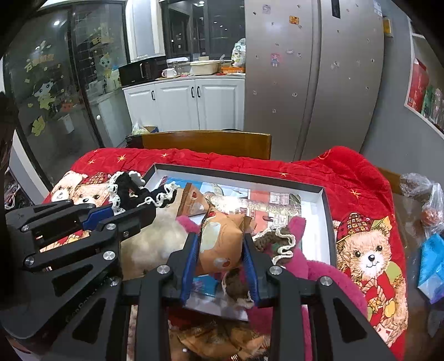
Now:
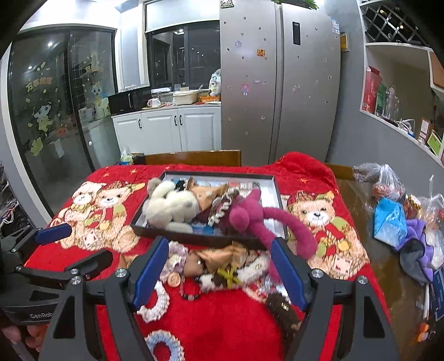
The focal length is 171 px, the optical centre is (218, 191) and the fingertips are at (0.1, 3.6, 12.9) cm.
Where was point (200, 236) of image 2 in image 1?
[194, 312]
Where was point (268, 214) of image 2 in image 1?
[315, 275]
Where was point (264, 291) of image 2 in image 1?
out of view
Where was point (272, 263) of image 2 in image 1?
out of view
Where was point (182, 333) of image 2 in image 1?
out of view
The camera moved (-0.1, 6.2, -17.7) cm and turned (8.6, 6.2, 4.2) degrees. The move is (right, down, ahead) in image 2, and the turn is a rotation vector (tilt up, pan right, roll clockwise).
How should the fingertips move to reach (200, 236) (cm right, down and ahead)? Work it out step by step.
In image 1: (194, 312)
Lens distortion: too large to triangulate
Estimated depth ≈ 29.3 cm
Right of the camera ≈ -3.2 cm
Down from the camera ≈ 7.9 cm
From the fingertips = (right, down, depth) - fingertips = (-3.2, 7.9, 29.3) - (0.1, 3.6, 12.9) = (-3.3, 4.3, 16.4) cm
Would the fingertips close on that exact spot? no
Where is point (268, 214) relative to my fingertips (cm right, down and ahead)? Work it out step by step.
In image 1: (315, 275)
Lens distortion: too large to triangulate
Estimated depth ≈ 31.3 cm
Right of the camera ≈ 9.4 cm
Down from the camera ≈ 4.3 cm
From the fingertips = (right, down, depth) - fingertips = (9.4, 4.3, 31.3) - (0.1, 3.6, 12.9) = (9.3, 0.7, 18.4) cm
Would the fingertips close on that exact spot? no
